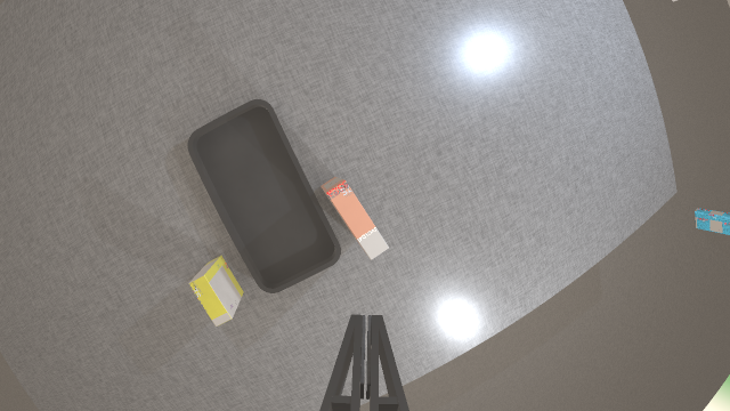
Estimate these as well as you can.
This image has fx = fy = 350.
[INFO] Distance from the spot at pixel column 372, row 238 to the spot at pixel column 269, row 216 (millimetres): 190 mm
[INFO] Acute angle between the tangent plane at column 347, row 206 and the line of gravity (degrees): 90 degrees
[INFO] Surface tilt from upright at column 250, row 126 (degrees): 90 degrees
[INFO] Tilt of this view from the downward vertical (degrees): 12 degrees
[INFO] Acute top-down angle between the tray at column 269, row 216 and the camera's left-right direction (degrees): 64 degrees
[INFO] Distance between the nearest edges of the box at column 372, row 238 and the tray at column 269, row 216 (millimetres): 14 mm
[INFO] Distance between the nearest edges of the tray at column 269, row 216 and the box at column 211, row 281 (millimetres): 35 mm
